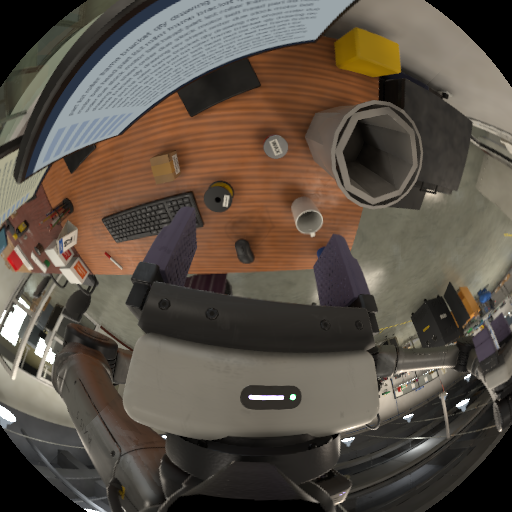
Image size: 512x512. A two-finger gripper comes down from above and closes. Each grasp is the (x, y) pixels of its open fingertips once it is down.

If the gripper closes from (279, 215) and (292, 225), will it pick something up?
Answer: No

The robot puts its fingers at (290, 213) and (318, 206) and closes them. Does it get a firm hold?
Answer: Yes

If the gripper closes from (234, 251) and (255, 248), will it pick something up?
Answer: Yes

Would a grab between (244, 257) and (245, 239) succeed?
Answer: No

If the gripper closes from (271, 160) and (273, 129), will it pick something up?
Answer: Yes

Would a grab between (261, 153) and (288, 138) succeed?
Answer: Yes

